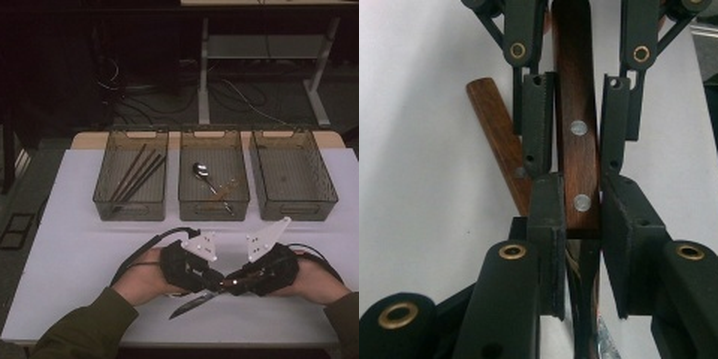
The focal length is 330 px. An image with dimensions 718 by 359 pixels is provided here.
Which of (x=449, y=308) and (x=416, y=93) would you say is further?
(x=416, y=93)

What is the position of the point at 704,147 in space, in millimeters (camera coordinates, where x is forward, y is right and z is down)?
(181, 95, -18)

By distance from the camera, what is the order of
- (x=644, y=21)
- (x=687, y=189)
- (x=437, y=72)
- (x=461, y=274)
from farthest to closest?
1. (x=437, y=72)
2. (x=687, y=189)
3. (x=461, y=274)
4. (x=644, y=21)

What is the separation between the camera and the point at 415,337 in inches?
2.06

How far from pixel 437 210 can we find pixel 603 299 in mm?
87

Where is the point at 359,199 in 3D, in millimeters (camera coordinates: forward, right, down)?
(157, -85, 10)

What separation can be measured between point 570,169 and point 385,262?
0.099m

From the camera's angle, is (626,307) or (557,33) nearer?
(626,307)

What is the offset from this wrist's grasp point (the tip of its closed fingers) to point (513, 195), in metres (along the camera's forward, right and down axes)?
(0.040, -0.026, 0.000)

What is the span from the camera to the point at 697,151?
0.590ft

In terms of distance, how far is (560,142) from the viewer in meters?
0.101

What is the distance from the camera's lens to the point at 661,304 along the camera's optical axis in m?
0.070

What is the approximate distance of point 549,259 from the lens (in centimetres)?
7.3

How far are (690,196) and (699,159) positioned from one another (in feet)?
0.081

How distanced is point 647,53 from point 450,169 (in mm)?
107

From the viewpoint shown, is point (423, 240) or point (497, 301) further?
point (423, 240)

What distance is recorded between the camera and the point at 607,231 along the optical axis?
86 millimetres

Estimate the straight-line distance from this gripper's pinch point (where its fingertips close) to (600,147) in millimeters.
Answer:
22

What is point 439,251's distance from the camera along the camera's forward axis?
0.487 ft

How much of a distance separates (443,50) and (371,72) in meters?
0.043

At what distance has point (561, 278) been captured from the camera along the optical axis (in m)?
0.075

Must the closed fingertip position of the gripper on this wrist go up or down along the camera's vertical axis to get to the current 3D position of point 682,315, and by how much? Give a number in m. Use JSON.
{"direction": "down", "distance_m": 0.016}

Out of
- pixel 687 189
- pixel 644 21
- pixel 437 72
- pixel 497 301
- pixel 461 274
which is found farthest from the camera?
pixel 437 72

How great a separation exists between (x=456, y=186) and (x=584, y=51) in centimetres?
9.2

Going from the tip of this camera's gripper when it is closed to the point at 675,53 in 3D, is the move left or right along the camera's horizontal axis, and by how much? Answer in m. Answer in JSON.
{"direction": "right", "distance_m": 0.077}

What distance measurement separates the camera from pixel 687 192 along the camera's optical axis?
0.553 ft

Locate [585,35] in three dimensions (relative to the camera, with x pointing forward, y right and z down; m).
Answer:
(0.104, 0.015, -0.047)
